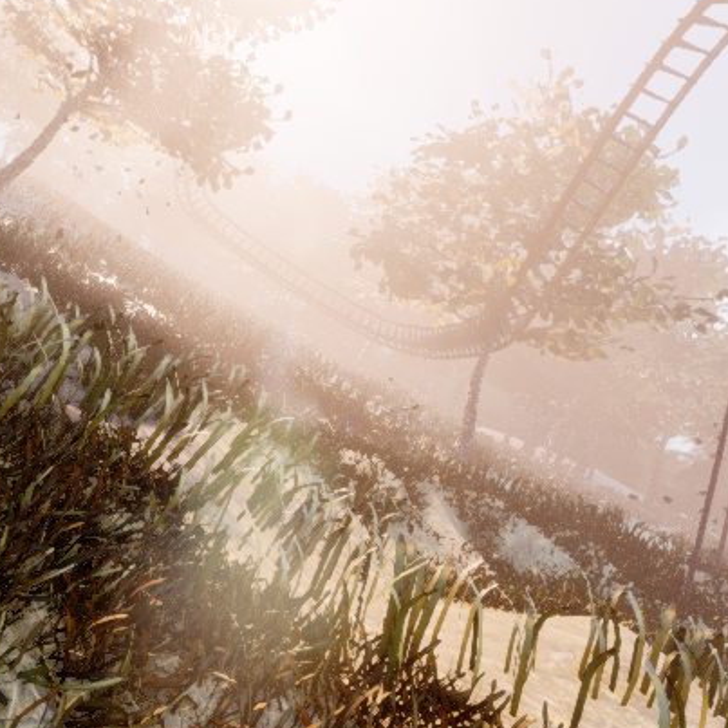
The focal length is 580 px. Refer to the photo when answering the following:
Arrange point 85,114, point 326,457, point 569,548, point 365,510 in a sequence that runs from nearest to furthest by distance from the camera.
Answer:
1. point 365,510
2. point 326,457
3. point 569,548
4. point 85,114

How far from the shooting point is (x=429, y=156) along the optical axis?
102 ft

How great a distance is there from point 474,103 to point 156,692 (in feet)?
97.0

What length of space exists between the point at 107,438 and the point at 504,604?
8.06m

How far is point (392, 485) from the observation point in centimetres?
1424

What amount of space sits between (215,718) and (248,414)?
9393mm

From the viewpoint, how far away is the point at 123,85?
686 inches

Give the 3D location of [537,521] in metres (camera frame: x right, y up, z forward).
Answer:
(4.48, -4.01, 16.83)

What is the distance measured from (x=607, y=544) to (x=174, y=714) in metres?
16.9

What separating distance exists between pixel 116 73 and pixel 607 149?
2296 cm

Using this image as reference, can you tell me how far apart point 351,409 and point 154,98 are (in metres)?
13.9

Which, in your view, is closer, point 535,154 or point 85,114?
point 85,114

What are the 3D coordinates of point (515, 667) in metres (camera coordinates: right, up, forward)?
(1.48, -3.02, 6.61)

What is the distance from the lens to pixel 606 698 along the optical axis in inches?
261

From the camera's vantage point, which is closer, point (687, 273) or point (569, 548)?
point (569, 548)

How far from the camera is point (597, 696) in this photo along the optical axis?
6463 millimetres

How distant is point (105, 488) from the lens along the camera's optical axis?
187 inches

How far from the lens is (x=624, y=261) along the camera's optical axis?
29.4 meters

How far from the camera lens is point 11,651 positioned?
8.57ft

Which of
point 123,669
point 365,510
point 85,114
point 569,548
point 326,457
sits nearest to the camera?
point 123,669

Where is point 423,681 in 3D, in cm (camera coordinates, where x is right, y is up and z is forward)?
(38, -222, 455)

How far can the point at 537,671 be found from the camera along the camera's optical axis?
671 centimetres

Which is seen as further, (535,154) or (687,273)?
(687,273)
